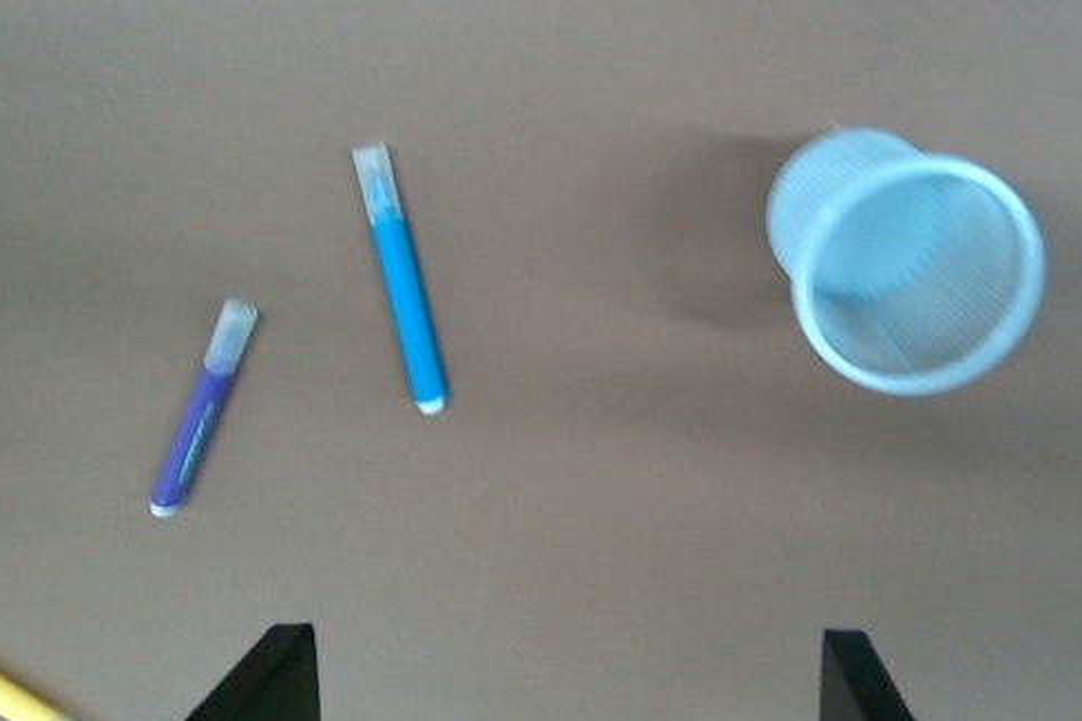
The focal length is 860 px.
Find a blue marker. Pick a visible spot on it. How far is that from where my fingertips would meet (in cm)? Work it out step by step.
Where the fingertips would meet: at (579, 651), depth: about 16.4 cm
Blue marker: at (401, 304), depth: about 41.2 cm
Ahead = object depth - fingertip depth = 41.2 - 16.4 = 24.8 cm
Right of the fingertips: about -10.2 cm
Down from the fingertips: about -7.7 cm
Total distance = sqrt(ahead^2 + right^2 + down^2) = sqrt(24.8^2 + (-10.2)^2 + (-7.7)^2) = 27.9 cm
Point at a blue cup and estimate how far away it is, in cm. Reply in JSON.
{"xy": [908, 257], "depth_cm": 40.4}
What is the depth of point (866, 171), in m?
0.309
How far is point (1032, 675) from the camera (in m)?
0.498
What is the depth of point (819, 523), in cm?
46.3
